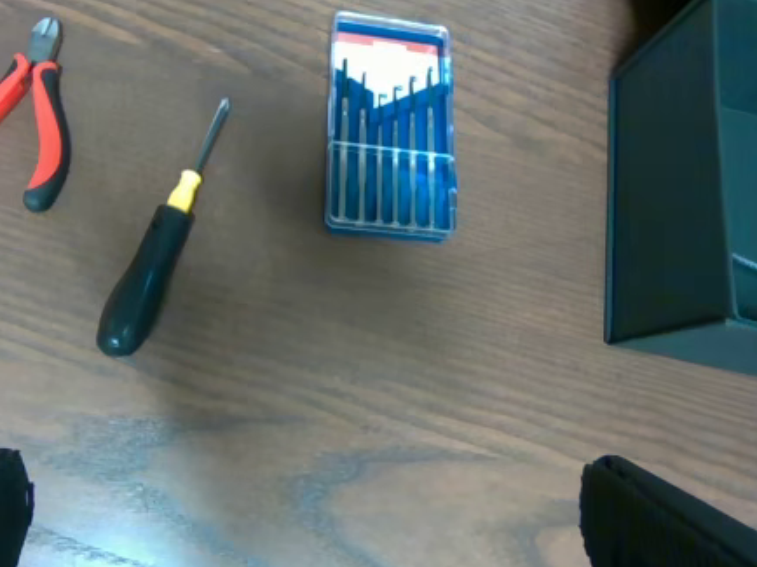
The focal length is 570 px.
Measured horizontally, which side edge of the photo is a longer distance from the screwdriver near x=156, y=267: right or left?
right
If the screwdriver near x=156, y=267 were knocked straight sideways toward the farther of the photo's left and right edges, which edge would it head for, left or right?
right
